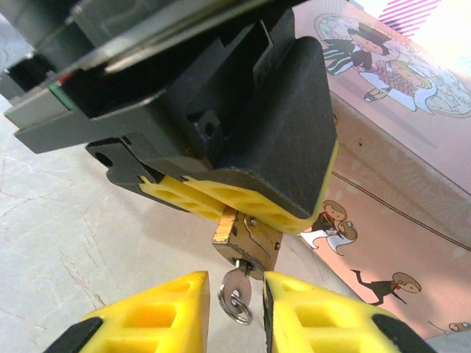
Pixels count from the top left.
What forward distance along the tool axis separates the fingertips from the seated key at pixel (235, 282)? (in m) approximately 0.005m
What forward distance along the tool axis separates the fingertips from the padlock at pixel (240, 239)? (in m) approximately 0.010m
